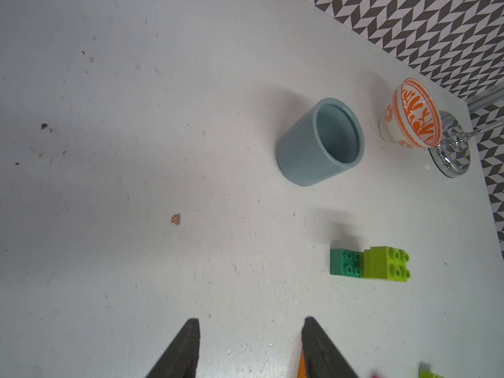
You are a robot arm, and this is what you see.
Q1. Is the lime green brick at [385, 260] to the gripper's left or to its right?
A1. right

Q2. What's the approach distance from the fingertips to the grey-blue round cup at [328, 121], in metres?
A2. 0.208 metres

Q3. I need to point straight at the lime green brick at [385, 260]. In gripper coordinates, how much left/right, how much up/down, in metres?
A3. right 0.163 metres; down 0.075 metres

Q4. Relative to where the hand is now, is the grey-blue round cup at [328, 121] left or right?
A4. right

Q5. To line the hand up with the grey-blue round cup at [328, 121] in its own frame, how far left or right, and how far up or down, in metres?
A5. right 0.105 metres; up 0.056 metres

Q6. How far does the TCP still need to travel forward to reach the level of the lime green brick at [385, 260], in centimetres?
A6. 12.6 centimetres

